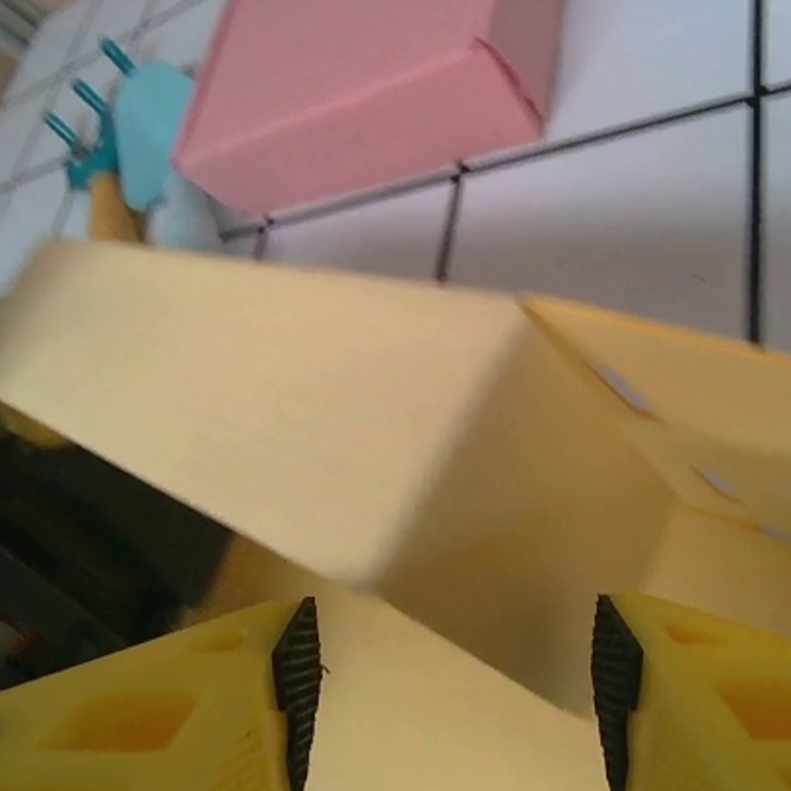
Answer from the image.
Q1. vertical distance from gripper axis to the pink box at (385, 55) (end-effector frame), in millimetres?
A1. Jog 49 millimetres up.

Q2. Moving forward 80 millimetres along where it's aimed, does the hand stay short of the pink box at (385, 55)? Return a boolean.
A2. true

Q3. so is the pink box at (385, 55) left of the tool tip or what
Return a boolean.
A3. true

